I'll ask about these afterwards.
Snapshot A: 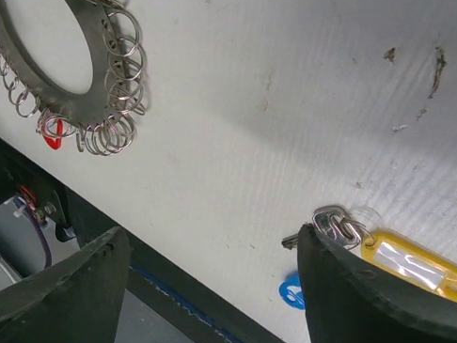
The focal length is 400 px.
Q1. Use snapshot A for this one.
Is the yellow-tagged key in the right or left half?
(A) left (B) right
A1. B

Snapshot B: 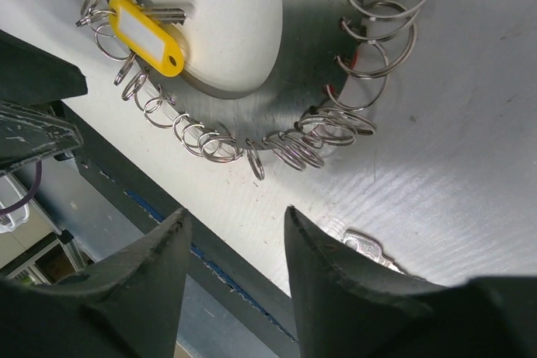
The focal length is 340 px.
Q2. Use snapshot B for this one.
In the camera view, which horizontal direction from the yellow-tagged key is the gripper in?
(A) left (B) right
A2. B

